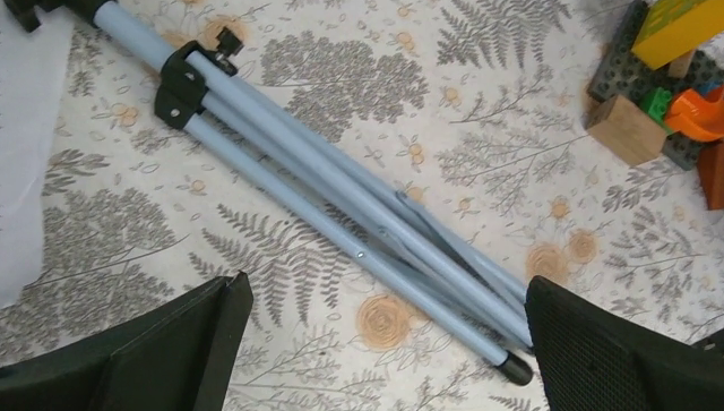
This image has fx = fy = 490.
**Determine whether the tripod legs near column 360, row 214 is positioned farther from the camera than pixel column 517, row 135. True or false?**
False

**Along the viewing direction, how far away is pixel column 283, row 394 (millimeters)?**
About 321 mm

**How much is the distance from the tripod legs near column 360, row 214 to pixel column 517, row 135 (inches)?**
About 6.7 in

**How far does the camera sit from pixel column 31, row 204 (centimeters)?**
About 30.6 cm

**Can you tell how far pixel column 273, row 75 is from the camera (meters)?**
About 0.367 m

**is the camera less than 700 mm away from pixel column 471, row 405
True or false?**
True

